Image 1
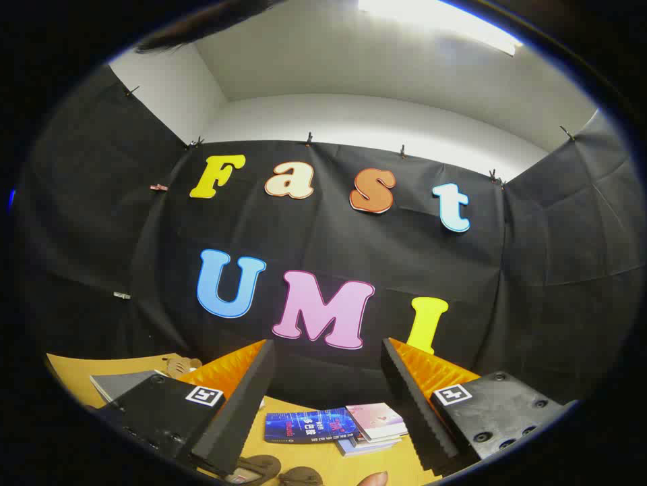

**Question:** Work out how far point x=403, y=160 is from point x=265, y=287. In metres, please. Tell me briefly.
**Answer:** The distance from point x=403, y=160 to point x=265, y=287 is 1.007 m.

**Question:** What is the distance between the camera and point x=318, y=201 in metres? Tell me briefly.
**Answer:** From the lens, point x=318, y=201 is about 1.005 m away.

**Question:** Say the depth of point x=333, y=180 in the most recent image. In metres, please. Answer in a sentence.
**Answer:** The camera is separated from point x=333, y=180 in the most recent image by 1.044 m.

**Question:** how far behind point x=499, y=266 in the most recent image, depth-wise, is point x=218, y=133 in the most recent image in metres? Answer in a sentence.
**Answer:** The depth of point x=218, y=133 in the most recent image exceeds that of point x=499, y=266 in the most recent image by 0.840 m.

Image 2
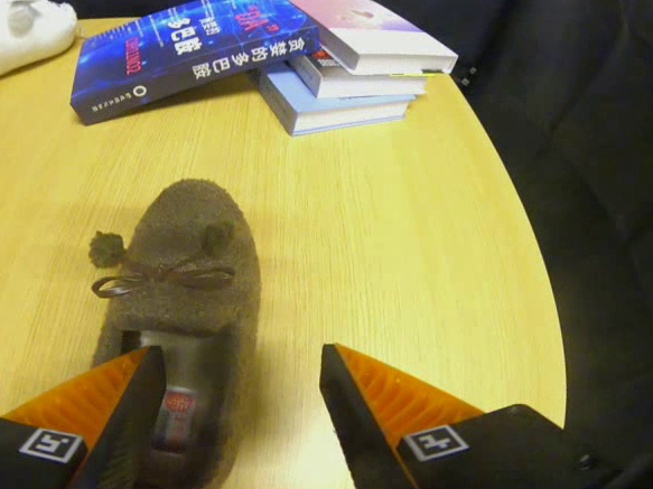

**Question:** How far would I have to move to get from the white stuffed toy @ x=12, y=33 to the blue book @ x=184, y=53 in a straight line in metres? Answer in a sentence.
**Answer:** The real-world distance between the white stuffed toy @ x=12, y=33 and the blue book @ x=184, y=53 is approximately 0.255 m.

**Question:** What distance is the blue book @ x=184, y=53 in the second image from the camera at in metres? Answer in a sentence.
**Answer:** From where the picture was taken, the blue book @ x=184, y=53 in the second image is about 0.293 m away.

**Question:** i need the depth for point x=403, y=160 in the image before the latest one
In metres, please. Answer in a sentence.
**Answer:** Point x=403, y=160 in the image before the latest one is at a depth of 1.074 m.

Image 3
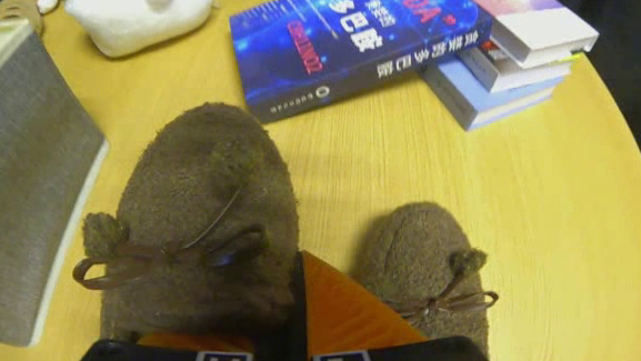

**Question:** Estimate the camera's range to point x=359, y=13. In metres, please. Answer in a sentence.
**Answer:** Relative to the camera, point x=359, y=13 sits at a depth of 0.347 m.

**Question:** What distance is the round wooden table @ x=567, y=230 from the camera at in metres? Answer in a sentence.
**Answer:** From the viewpoint of this photo, the round wooden table @ x=567, y=230 is 0.298 m away.

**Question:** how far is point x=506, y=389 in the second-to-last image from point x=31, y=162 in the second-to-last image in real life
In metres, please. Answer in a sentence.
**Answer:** The distance separating point x=31, y=162 in the second-to-last image and point x=506, y=389 in the second-to-last image is roughly 0.497 m.

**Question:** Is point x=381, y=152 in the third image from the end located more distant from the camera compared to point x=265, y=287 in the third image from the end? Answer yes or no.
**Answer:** Yes

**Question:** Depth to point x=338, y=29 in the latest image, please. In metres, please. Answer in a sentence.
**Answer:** The z-distance from the camera to point x=338, y=29 in the latest image is 0.344 m.

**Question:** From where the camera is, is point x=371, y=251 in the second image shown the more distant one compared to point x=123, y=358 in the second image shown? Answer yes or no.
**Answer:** Yes

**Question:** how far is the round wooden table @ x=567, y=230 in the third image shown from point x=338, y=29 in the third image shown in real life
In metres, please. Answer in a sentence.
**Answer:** A straight line from point x=338, y=29 in the third image shown to the round wooden table @ x=567, y=230 in the third image shown would be 0.333 m long.

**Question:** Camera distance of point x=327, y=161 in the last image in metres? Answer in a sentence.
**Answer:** The range from the camera to point x=327, y=161 in the last image is 0.341 m.

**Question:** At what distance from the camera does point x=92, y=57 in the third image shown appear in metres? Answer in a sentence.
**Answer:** Measured from the camera, point x=92, y=57 in the third image shown is 0.400 m away.

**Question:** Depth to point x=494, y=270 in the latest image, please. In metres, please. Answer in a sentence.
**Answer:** From where the picture was taken, point x=494, y=270 in the latest image is about 0.284 m away.

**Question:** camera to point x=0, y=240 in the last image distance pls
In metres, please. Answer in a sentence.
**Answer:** Point x=0, y=240 in the last image has a depth from the camera of 0.186 m.

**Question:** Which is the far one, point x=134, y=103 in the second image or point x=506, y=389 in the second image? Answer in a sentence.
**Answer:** Of point x=134, y=103 in the second image and point x=506, y=389 in the second image, the one with the larger depth is point x=134, y=103 in the second image.

